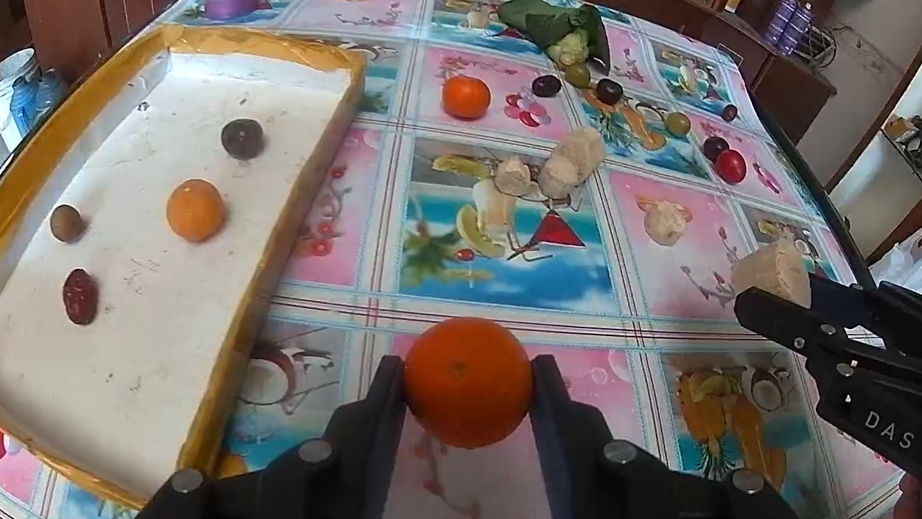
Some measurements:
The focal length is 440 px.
> A laser rangefinder at the camera fires one pulse that strikes both the orange seen at (465, 369) and the dark reddish fruit seen at (730, 167). Does the reflection off the orange seen at (465, 369) come back later?
no
> Which half of the photo, left or right, would you crop off to keep the dark reddish fruit seen at (730, 167)?
left
> If the arm must stay on the far side of the dark reddish fruit seen at (730, 167) from the orange seen at (465, 369), which side of the dark reddish fruit seen at (730, 167) should it be on, right or left?
right
> To slide the tray seen at (125, 399) to the horizontal centre of the photo, which way should it move, right or left?
right
